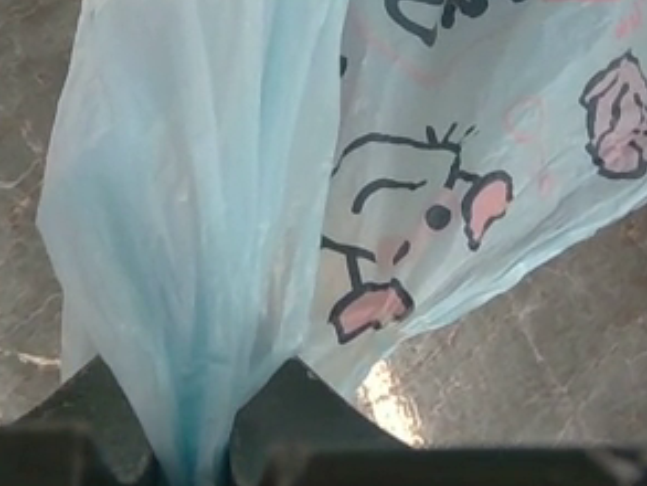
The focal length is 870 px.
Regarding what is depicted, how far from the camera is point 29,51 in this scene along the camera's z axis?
0.285 m

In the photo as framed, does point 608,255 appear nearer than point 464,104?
No

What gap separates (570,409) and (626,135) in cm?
12.3

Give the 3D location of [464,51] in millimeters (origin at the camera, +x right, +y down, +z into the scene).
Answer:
(46, -63, 289)

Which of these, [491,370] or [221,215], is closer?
[221,215]

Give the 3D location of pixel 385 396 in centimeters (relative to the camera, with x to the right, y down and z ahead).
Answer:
(2.3, 5.8, 34.3)

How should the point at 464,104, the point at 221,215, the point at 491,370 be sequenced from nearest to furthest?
the point at 221,215 < the point at 464,104 < the point at 491,370

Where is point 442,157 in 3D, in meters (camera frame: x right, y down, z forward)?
(0.035, -0.026, 0.267)

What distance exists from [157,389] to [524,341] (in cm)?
28.7

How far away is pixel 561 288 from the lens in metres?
0.364

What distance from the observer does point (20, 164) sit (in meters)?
0.288

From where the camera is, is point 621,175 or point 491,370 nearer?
point 621,175

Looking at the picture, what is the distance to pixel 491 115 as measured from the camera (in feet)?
0.912

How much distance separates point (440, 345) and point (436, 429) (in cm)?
3.3

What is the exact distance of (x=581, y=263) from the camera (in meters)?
0.366

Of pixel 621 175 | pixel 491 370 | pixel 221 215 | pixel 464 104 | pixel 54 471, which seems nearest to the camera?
pixel 54 471

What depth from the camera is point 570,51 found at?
29.2 cm

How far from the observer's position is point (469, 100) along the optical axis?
0.916 feet

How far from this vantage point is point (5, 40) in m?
0.282

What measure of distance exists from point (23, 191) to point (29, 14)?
6.1 cm

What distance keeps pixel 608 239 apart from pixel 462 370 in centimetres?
8.1

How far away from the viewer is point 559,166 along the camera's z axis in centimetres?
28.9
